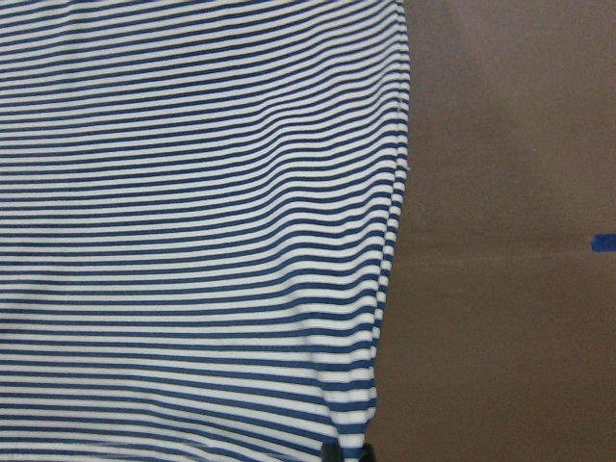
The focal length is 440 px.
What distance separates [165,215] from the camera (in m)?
0.262

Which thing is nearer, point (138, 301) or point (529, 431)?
point (138, 301)

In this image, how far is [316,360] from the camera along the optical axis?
0.193m

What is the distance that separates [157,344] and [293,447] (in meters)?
0.093

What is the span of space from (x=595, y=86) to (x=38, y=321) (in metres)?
0.345

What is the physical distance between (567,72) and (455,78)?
0.061 metres

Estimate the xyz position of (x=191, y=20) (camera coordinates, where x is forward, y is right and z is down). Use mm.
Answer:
(286, -76, -135)

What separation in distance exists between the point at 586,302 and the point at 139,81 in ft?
1.018

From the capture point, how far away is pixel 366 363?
18.2 cm

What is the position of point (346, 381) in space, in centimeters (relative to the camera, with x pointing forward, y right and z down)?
(18.0, 1.5, 6.2)

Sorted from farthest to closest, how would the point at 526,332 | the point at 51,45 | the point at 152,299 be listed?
the point at 51,45, the point at 526,332, the point at 152,299

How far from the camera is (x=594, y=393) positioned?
26.2 cm

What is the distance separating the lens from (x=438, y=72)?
10.34 inches

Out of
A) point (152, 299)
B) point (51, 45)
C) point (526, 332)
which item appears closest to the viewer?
point (152, 299)

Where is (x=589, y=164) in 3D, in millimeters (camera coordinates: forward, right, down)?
(253, 160, -37)

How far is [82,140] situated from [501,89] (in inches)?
10.27

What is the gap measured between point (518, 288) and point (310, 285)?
13.5cm

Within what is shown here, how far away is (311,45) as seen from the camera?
270mm

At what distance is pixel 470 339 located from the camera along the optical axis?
0.891 feet

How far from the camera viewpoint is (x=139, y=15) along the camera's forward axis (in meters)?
0.294

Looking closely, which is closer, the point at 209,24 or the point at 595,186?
the point at 595,186

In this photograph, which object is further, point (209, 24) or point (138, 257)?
point (209, 24)

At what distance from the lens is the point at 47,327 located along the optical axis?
0.255 metres
